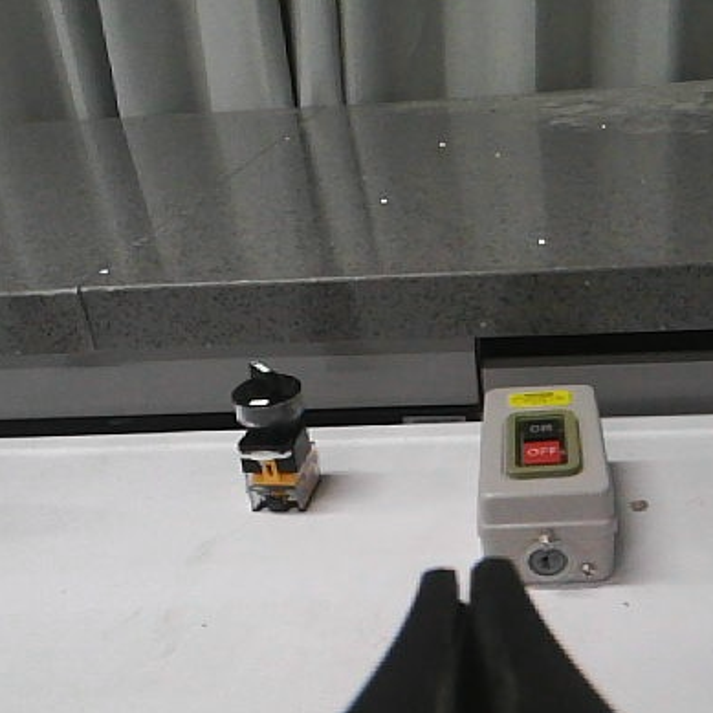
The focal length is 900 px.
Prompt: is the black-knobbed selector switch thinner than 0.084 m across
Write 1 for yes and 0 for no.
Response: 1

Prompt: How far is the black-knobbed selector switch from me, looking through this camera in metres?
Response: 0.447 m

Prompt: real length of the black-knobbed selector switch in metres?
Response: 0.076 m

